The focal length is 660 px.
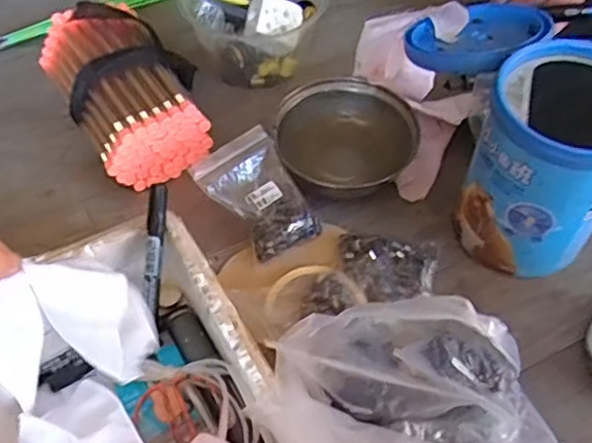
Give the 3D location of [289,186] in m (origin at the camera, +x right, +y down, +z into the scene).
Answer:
(-0.006, -0.033, 0.640)

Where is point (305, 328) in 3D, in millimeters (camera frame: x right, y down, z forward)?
(7, 82, 500)

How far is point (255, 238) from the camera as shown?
0.63m

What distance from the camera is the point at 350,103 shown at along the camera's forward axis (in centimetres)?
70.7

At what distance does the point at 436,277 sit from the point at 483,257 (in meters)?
0.05

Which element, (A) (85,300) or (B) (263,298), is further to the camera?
(B) (263,298)

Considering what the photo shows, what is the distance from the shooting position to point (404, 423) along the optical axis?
468 millimetres

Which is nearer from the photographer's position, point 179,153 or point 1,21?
point 179,153

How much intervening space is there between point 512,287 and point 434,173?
5.77 inches

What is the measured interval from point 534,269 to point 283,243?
0.23 metres

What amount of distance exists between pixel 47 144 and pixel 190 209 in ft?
0.59

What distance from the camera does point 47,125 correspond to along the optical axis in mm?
719

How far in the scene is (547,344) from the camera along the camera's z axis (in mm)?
589

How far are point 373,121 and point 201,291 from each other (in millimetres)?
307

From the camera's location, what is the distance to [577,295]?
62.4 centimetres

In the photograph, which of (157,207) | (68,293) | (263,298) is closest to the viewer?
(68,293)

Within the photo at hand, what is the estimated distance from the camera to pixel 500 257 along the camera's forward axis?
610 millimetres

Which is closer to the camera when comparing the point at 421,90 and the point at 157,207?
the point at 157,207

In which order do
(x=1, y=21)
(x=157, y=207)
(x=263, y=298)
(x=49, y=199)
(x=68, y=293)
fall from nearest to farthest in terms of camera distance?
(x=68, y=293) → (x=157, y=207) → (x=263, y=298) → (x=49, y=199) → (x=1, y=21)

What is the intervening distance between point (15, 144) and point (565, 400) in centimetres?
59.0

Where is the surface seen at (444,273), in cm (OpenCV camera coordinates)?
(14.0, 5.0, 62.2)

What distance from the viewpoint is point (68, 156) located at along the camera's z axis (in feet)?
2.28

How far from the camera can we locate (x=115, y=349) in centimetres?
38.4
